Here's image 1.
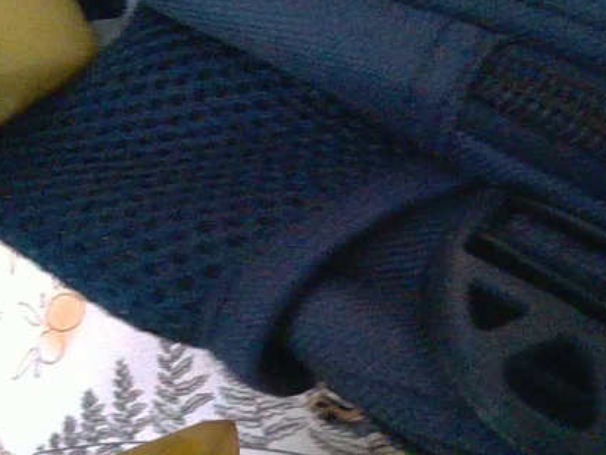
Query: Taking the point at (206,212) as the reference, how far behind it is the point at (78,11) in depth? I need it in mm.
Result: 28 mm
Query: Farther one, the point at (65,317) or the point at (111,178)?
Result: the point at (65,317)
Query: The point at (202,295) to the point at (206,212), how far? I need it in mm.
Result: 12 mm
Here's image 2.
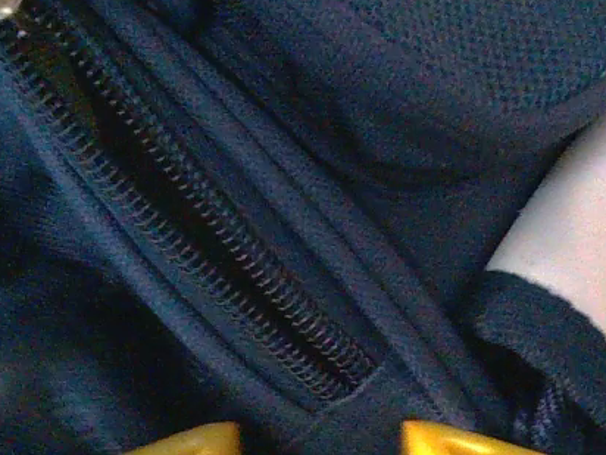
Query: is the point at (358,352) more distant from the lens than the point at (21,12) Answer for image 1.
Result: no
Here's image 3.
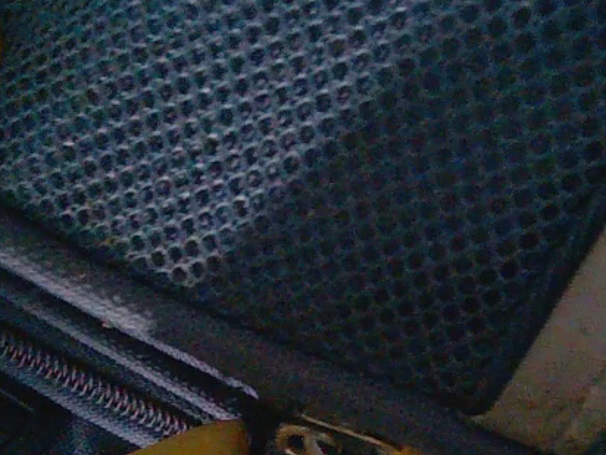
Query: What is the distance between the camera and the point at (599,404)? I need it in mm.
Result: 68 mm
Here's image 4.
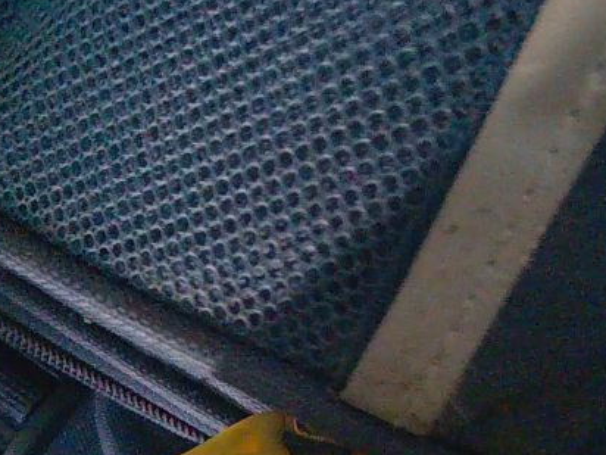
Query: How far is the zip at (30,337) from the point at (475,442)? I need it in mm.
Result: 80 mm
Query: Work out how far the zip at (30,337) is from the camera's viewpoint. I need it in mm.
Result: 106 mm
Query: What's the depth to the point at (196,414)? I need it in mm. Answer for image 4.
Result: 96 mm
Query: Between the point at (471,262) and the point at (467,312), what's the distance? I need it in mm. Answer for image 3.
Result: 7 mm
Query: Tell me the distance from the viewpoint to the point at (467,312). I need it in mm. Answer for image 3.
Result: 72 mm
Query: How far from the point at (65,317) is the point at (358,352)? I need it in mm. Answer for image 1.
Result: 120 mm
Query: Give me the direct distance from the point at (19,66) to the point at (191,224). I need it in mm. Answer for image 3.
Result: 32 mm
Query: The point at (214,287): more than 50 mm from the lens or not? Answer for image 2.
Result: yes
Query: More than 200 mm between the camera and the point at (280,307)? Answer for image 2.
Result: no
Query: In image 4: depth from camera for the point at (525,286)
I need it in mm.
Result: 68 mm
